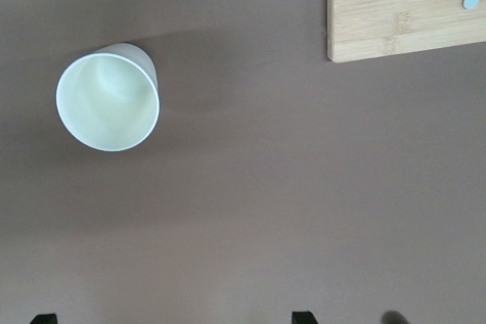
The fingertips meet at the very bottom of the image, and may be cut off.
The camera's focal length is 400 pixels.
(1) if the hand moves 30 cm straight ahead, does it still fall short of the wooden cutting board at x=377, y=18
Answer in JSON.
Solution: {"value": false}
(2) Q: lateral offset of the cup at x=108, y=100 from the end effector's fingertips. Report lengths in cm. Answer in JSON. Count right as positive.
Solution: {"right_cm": -7.1}
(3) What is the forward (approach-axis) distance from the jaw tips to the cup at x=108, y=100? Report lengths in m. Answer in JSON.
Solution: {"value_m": 0.212}
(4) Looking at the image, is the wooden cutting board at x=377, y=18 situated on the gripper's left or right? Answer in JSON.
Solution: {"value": "right"}
